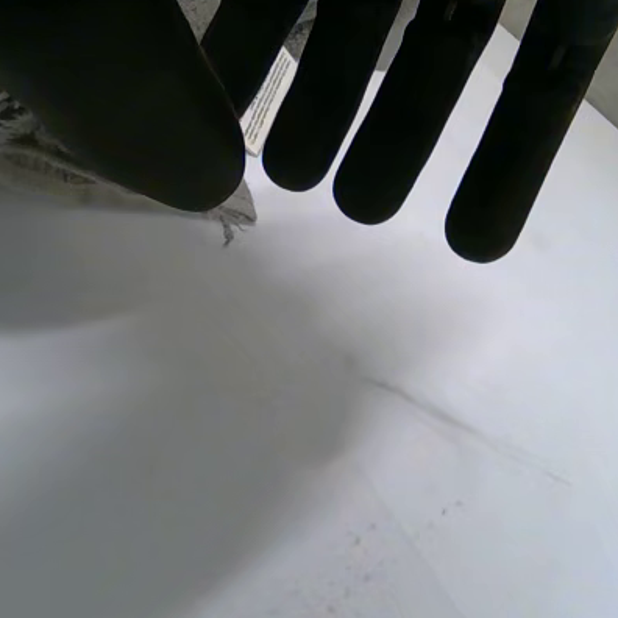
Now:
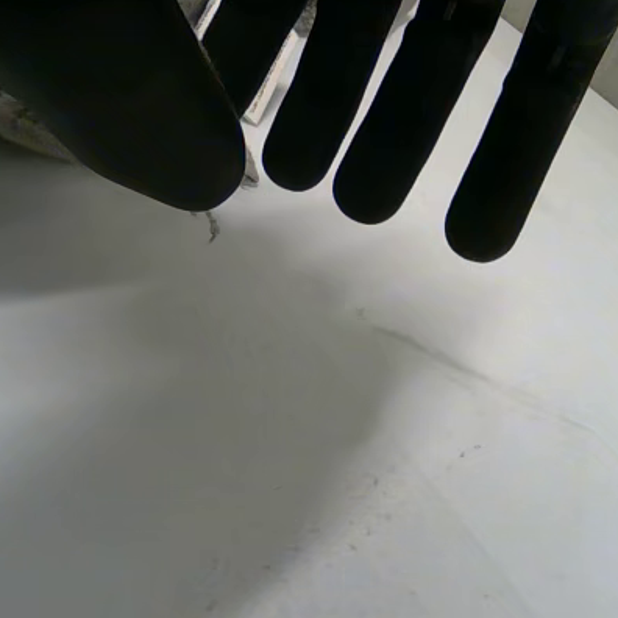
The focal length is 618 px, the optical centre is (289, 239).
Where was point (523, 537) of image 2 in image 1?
[498, 597]
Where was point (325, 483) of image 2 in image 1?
[307, 541]
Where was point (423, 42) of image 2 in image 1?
moved
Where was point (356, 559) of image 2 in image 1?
out of view
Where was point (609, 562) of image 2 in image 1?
out of view
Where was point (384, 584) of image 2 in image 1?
out of view
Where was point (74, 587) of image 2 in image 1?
out of view
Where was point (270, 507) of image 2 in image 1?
[253, 568]
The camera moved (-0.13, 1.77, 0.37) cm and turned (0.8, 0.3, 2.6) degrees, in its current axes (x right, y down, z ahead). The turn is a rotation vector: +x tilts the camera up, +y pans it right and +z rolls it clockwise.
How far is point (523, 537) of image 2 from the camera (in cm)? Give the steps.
Match in image 1: (498, 597)
Lens distortion: small
Without the rotation = (498, 597) rotated by (-0.8, -0.3, -2.6) degrees = (512, 598)
Disparity in y = 598 - 537 = 61 px
Pixels from centre = 598 - 239 = 359 px
Depth = (focal length · move down - pixels from centre · move ahead) / disparity = (618 · 1.77 - 359 · 0.37) / 61 = (1093.86 - 132.83) / 61 = 961.03 / 61 = 15.8 cm
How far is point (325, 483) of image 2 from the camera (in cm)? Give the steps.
Match in image 1: (307, 541)
Lens distortion: small
Without the rotation = (307, 541) rotated by (-0.8, -0.3, -2.6) degrees = (318, 551)
Disparity in y = 551 - 483 = 68 px
Pixels from centre = 551 - 239 = 312 px
Depth = (focal length · move down - pixels from centre · move ahead) / disparity = (618 · 1.77 - 312 · 0.37) / 68 = (1093.86 - 115.44) / 68 = 978.42 / 68 = 14.4 cm
